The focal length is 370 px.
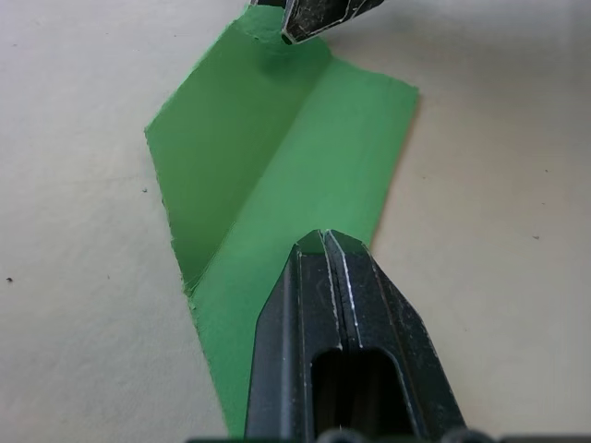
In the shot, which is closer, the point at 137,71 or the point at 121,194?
the point at 121,194

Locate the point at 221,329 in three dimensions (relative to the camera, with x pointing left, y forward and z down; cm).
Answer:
(1.8, 8.7, 2.6)

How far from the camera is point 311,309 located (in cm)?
6.3

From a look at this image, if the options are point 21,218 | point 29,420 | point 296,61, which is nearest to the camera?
point 29,420

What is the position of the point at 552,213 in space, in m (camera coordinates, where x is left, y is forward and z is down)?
(-0.082, 0.114, -0.002)

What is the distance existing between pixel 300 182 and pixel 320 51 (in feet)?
0.196

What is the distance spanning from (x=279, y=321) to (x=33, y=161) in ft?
0.326

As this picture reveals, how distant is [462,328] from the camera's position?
9.5 cm

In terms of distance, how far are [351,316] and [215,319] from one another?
0.040 metres

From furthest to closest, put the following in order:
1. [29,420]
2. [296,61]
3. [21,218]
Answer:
[296,61] → [21,218] → [29,420]

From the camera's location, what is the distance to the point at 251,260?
96mm

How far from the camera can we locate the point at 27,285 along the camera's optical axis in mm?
91

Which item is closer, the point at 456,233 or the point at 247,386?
the point at 247,386

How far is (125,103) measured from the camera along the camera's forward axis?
12.4 cm

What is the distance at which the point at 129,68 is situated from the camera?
13.4 cm

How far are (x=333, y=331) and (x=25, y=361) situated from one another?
2.89 inches

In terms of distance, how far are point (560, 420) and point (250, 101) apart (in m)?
0.121

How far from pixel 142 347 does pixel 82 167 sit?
0.200 ft

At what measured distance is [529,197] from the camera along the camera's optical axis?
0.117 meters

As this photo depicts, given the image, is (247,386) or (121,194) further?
(121,194)

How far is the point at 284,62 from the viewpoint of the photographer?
0.129 metres

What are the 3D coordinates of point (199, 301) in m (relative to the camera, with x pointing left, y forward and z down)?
(0.024, 0.091, 0.020)

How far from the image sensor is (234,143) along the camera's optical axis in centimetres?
11.2
